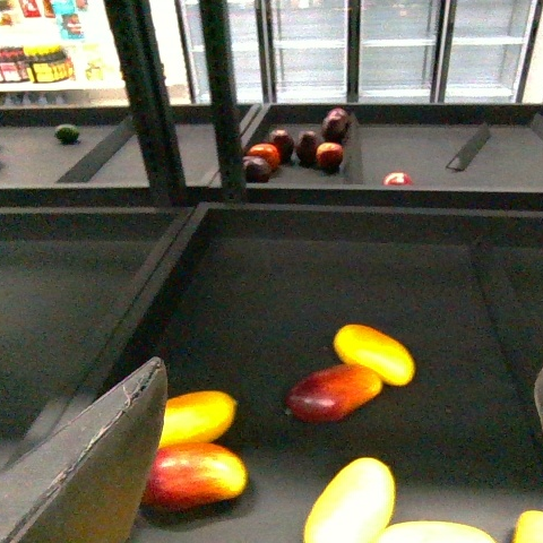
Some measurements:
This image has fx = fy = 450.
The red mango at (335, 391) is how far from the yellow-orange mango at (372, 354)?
3.5 inches
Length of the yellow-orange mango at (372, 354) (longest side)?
4.7 inches
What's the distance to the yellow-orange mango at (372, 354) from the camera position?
23.7 inches
